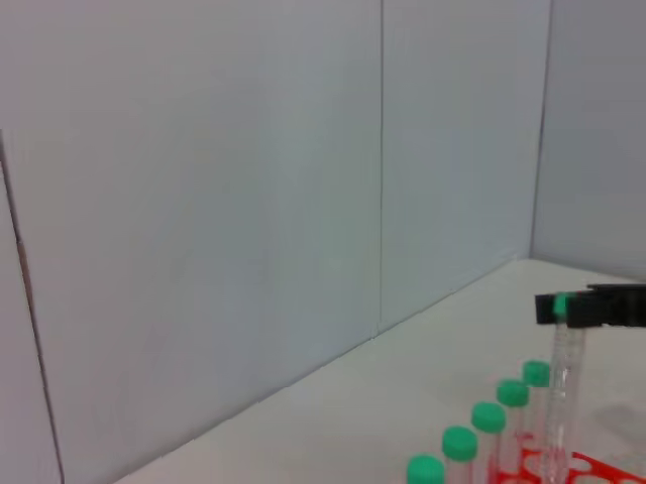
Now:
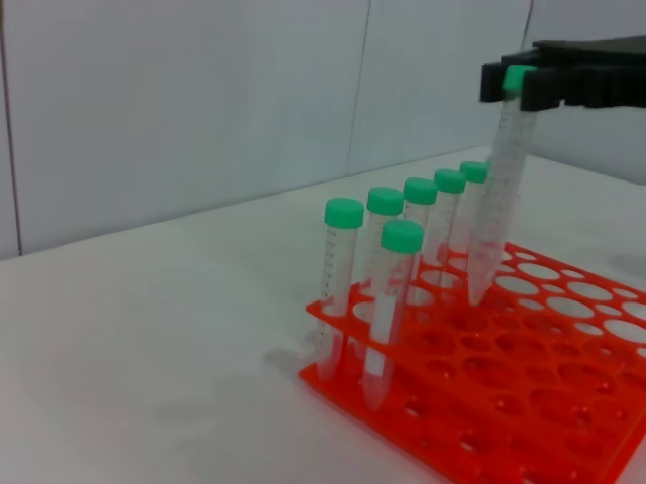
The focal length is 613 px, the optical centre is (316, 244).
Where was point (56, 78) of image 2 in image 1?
[88, 339]
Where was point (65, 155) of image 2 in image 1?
[103, 405]
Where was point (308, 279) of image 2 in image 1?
out of view
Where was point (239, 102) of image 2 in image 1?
[266, 301]
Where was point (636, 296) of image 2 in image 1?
out of view
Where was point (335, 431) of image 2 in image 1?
out of view
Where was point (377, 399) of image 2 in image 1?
out of view
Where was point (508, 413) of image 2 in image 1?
out of view
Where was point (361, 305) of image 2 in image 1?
out of view
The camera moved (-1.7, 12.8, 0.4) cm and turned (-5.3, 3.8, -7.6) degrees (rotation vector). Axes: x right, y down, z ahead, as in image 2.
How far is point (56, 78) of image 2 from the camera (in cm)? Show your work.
Same point in image 1: (88, 339)
Lens distortion: small
Without the rotation = (88, 339) rotated by (5.3, -3.8, 7.6) degrees = (35, 249)
Disparity in y = 249 - 78 = 171 px
Pixels from centre = 249 - 244 = 5 px
Depth = (focal length · move down - pixels from centre · move ahead) / disparity = (613 · 12.8 - 5 · 0.4) / 171 = (7846.4 - 2) / 171 = 7844.4 / 171 = 45.9 cm
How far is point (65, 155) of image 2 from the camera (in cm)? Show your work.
Same point in image 1: (103, 405)
Lens distortion: small
Without the rotation = (103, 405) rotated by (5.3, -3.8, 7.6) degrees = (45, 317)
Disparity in y = 317 - 155 = 162 px
Pixels from centre = 317 - 244 = 73 px
Depth = (focal length · move down - pixels from centre · move ahead) / disparity = (613 · 12.8 - 73 · 0.4) / 162 = (7846.4 - 29.2) / 162 = 7817.2 / 162 = 48.3 cm
